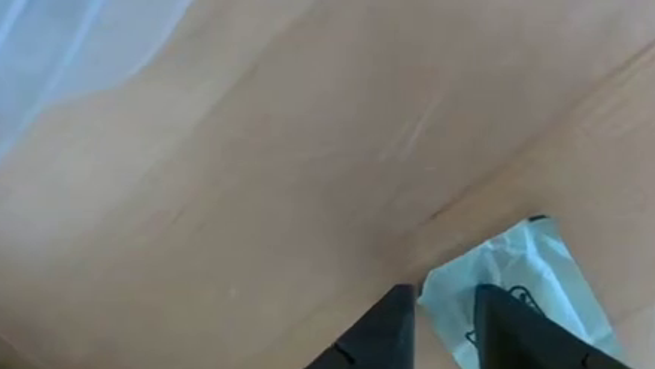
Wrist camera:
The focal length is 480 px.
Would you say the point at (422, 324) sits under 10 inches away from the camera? yep
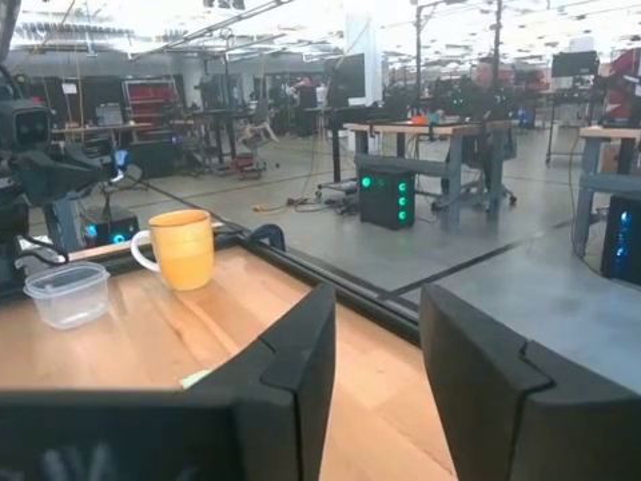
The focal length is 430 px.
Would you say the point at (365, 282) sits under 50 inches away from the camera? nope
